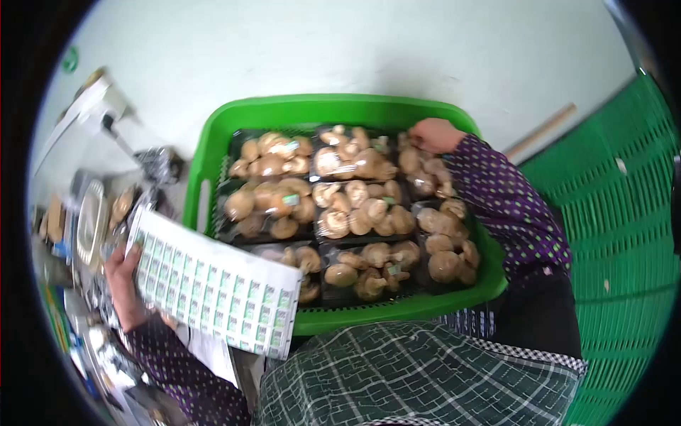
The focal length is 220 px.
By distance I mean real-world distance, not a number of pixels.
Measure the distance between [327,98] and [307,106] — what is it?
0.073 metres

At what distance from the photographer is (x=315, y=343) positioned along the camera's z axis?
25.5 centimetres

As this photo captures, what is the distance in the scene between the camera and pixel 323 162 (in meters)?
0.419

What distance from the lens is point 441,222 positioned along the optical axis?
1.327 ft

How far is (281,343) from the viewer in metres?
0.229

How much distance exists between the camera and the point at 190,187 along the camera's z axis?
29.8 cm

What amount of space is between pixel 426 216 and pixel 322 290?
0.244m

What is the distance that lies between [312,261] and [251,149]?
274mm

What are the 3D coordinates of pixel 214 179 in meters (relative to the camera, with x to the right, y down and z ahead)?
(-0.290, -0.054, 0.367)

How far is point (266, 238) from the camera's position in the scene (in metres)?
0.373

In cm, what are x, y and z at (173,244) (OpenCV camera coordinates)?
(-24.9, 5.1, 21.1)

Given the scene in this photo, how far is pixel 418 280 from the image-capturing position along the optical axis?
0.433 m

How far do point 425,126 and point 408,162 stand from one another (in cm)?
9.8

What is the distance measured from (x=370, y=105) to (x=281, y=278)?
0.399m

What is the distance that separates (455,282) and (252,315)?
1.175 ft

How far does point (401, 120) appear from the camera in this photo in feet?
1.553

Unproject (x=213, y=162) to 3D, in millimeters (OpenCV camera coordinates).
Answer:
(-287, -87, 355)

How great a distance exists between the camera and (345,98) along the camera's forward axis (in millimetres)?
397
